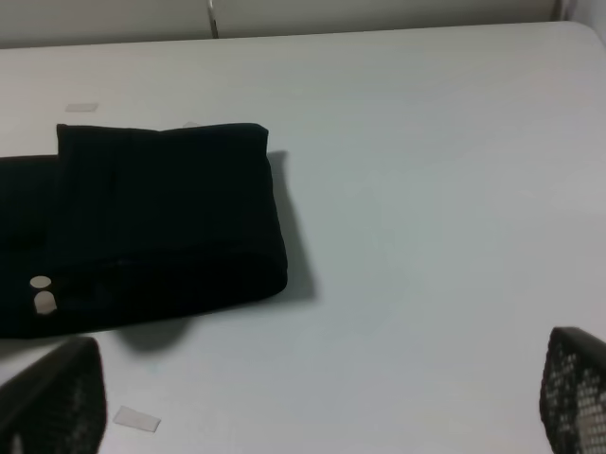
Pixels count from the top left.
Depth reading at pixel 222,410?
379 mm

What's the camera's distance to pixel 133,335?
417 mm

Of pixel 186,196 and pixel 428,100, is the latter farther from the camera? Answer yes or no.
yes

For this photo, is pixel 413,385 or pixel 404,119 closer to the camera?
pixel 413,385

